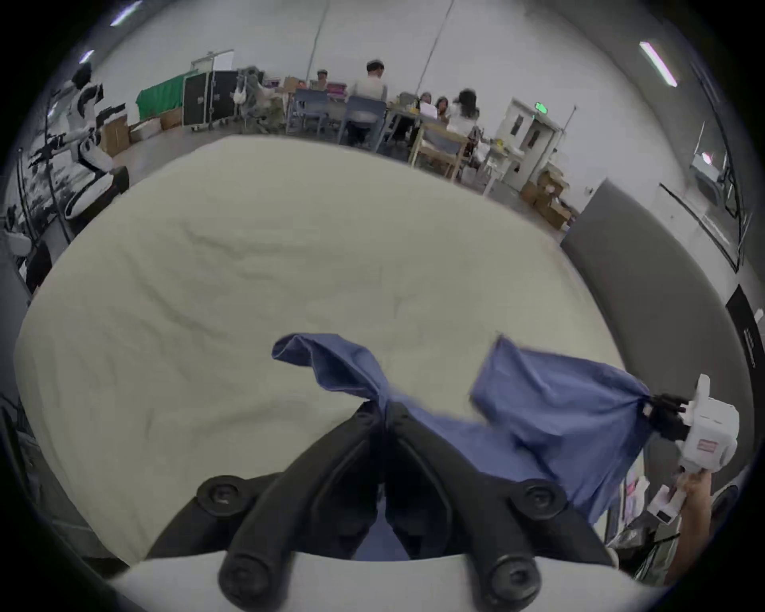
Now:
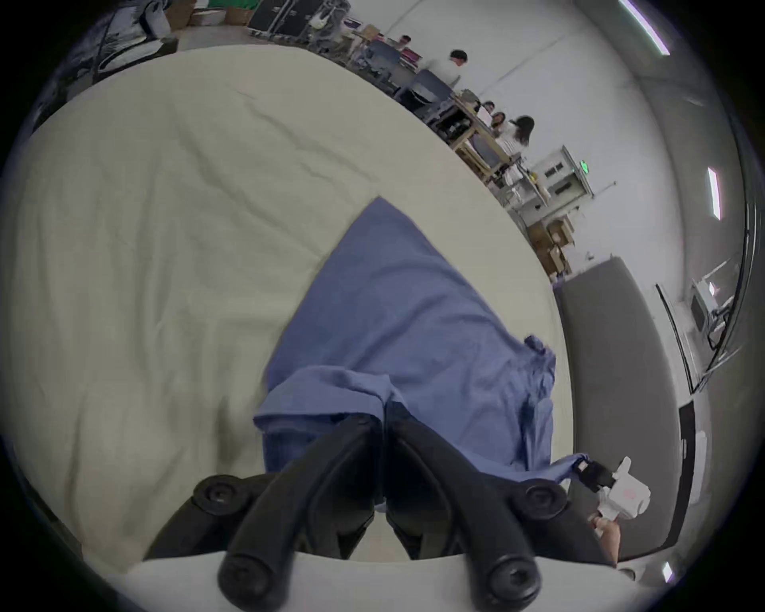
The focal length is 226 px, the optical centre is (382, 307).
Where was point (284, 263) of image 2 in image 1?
[247, 370]
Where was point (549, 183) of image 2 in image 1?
[518, 140]
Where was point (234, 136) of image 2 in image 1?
[183, 270]
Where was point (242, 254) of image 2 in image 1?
[215, 374]
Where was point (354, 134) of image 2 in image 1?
[288, 208]
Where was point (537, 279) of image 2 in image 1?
[537, 247]
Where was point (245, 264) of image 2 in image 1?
[220, 382]
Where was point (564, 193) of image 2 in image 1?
[537, 142]
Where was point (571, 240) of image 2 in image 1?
[564, 184]
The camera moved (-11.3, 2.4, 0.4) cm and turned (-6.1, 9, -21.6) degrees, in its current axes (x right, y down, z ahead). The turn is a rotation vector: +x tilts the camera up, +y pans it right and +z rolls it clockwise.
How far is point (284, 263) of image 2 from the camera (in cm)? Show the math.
In image 1: (247, 370)
Lens distortion: too large to triangulate
Estimated depth ≈ 20.5 cm
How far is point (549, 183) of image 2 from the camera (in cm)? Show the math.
In image 1: (518, 140)
Lens distortion: too large to triangulate
Estimated depth ≈ 408.6 cm
